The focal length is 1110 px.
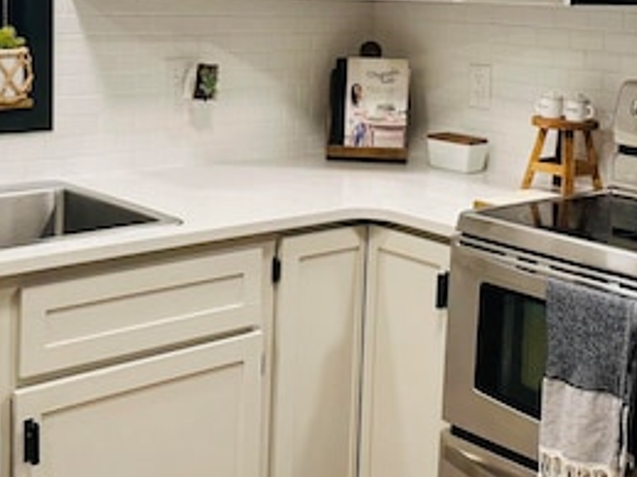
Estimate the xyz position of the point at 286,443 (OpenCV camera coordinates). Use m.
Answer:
(-0.08, 0.47, 2.64)

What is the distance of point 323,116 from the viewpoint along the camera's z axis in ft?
10.9

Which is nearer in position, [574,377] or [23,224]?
[574,377]

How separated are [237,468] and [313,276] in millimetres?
457

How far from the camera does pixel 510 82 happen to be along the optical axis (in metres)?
3.03

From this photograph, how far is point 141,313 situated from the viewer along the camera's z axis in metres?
2.28

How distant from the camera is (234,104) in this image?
10.2 feet

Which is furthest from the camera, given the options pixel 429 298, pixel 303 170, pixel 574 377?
pixel 303 170

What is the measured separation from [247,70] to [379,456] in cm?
111

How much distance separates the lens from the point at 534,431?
7.38 ft

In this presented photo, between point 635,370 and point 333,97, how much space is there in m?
1.45

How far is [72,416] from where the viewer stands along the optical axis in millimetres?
2207

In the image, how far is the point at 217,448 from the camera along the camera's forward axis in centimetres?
250

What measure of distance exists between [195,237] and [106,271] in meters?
0.20

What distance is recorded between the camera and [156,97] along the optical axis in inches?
115

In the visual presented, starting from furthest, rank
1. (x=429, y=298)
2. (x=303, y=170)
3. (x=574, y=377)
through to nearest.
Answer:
1. (x=303, y=170)
2. (x=429, y=298)
3. (x=574, y=377)

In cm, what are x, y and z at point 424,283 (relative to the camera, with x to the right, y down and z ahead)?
(24, 10, 255)

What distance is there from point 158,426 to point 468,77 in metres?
1.37

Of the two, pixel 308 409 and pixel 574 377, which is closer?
pixel 574 377

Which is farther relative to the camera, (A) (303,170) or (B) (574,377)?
(A) (303,170)

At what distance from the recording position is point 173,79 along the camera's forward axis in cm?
295

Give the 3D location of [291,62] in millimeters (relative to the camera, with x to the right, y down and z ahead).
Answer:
(-80, -514, 3207)

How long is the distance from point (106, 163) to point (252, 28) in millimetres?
582
